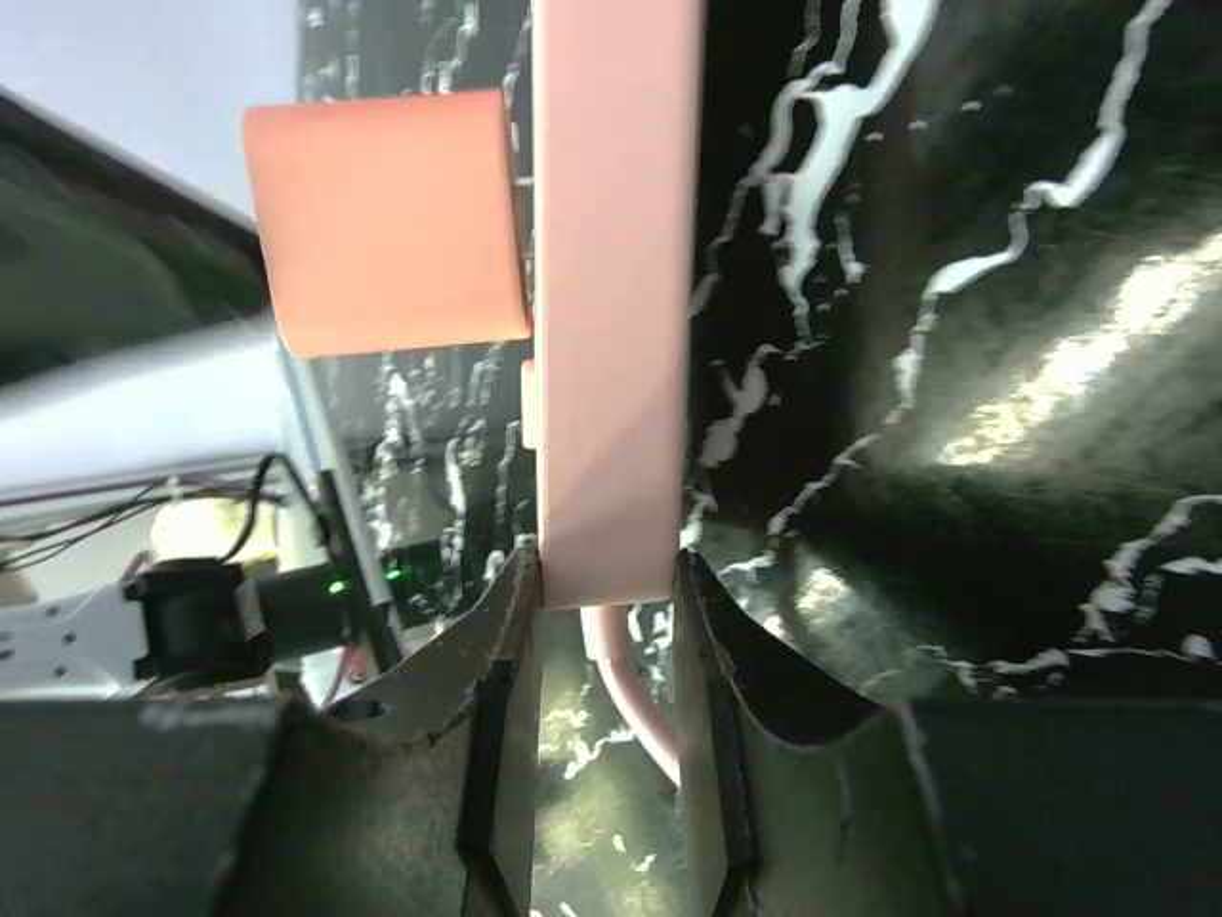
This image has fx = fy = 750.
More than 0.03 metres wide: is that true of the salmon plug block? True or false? True
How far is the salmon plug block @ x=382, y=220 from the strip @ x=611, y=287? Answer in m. 0.040 metres
